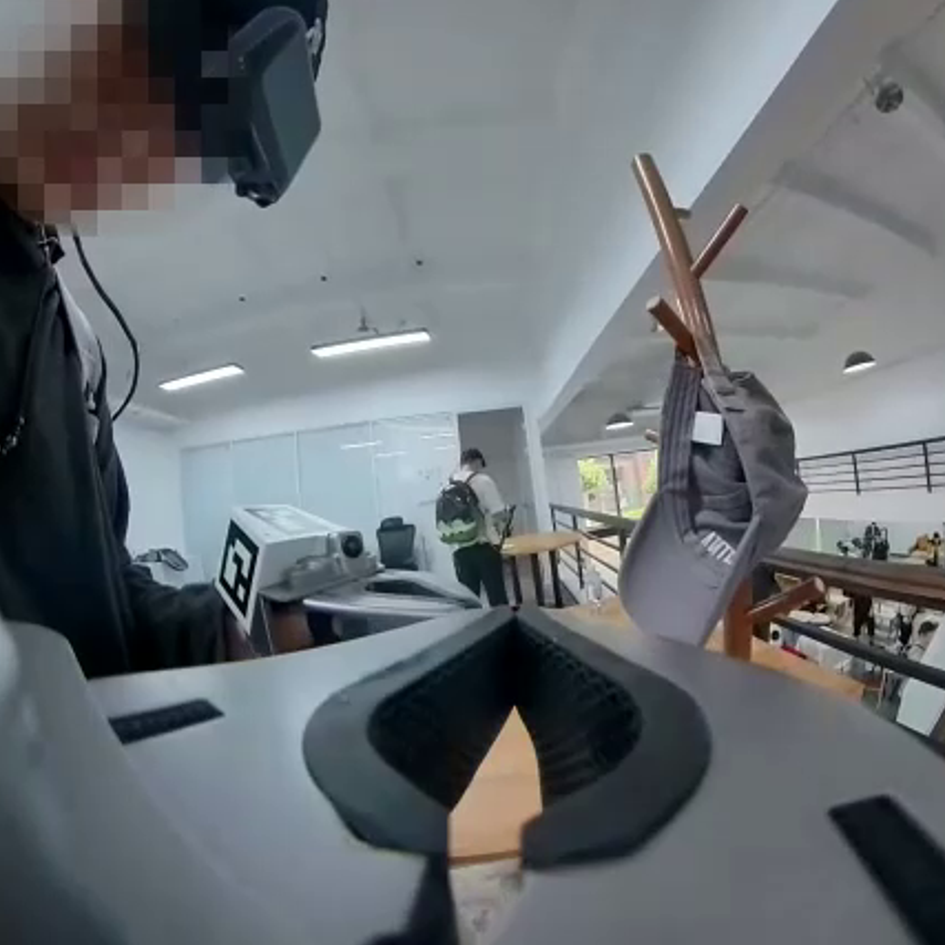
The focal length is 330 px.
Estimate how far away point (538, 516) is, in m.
4.40
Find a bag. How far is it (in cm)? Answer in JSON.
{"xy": [457, 507], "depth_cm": 262.0}
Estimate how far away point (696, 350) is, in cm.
33.5
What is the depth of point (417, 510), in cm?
388.3
